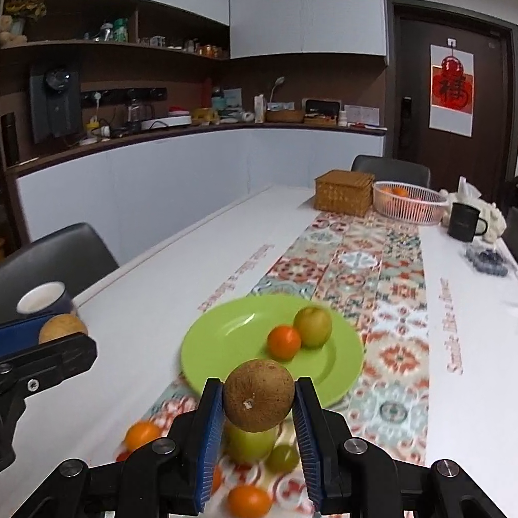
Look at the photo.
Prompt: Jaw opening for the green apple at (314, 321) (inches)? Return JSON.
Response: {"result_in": 1.8}

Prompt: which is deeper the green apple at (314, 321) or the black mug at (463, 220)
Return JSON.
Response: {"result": "black mug"}

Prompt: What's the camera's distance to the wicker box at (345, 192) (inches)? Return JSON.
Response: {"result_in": 33.0}

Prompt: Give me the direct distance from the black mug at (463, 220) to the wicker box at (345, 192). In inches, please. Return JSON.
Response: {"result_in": 13.8}

